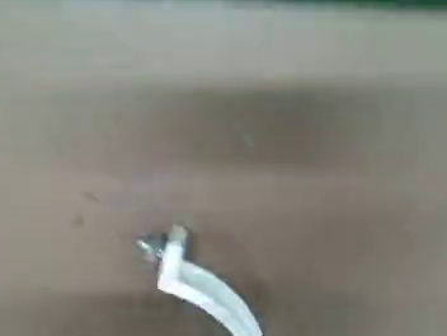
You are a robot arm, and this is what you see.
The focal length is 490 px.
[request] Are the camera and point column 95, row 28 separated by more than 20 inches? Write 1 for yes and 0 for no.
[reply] 0
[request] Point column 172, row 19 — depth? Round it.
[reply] ~7 inches
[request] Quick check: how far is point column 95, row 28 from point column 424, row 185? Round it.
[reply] ~6 inches
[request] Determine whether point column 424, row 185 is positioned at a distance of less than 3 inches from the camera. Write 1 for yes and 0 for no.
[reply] 0
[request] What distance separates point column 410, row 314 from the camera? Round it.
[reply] ~8 inches
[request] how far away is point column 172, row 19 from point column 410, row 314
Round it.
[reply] ~6 inches
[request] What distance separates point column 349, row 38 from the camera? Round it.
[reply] ~7 inches
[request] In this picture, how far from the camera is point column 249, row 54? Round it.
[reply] ~7 inches
